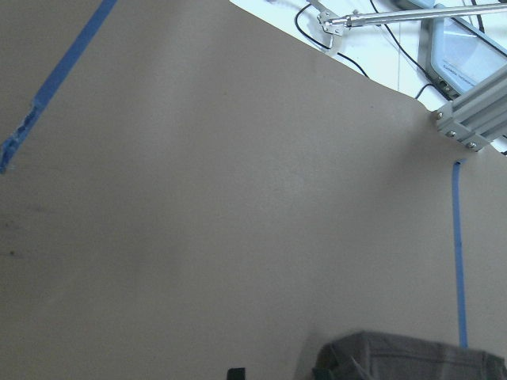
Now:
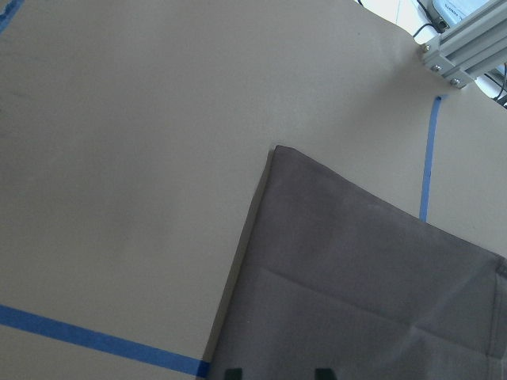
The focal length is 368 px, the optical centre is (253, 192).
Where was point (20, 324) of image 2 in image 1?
out of view
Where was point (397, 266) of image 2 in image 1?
[443, 351]
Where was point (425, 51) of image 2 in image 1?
[439, 118]
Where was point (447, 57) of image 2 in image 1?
[461, 123]
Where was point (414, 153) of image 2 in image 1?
[442, 223]
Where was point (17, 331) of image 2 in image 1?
out of view
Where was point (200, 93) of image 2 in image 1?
[224, 183]
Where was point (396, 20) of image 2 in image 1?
[398, 85]
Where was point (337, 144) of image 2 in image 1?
[365, 222]
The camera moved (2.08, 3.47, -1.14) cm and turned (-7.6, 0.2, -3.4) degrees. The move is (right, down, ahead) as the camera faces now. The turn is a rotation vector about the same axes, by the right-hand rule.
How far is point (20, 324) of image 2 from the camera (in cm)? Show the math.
Match in image 1: out of view, so can't triangulate
Depth: about 21.6 cm
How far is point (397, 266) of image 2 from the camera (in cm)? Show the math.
Match in image 1: (443, 351)
Lens distortion: small
With the camera's turn undone = (443, 351) rotated by (7.6, -0.2, 3.4) degrees = (424, 306)
Disparity in y = 306 - 266 = 40 px
Pixels from centre = 306 - 192 = 114 px
Depth = (focal length * move down - pixels from centre * move ahead) / disparity = (368 * 3.47 - 114 * (-1.14)) / 40 = (1276.96 - (-129.96)) / 40 = 1406.92 / 40 = 35.2 cm
